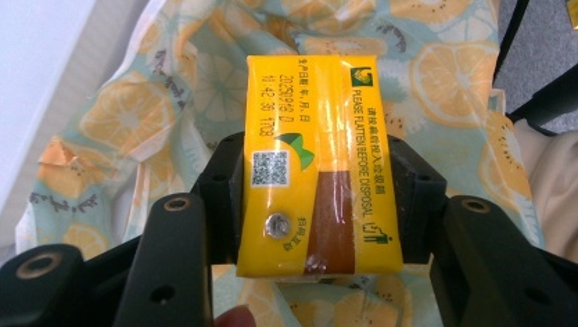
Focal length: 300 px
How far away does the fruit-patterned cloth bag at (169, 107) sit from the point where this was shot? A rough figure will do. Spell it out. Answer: Thirteen centimetres
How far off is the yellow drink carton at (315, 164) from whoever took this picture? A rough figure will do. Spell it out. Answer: Nine centimetres
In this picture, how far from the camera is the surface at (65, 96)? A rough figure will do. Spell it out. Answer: Seventeen centimetres
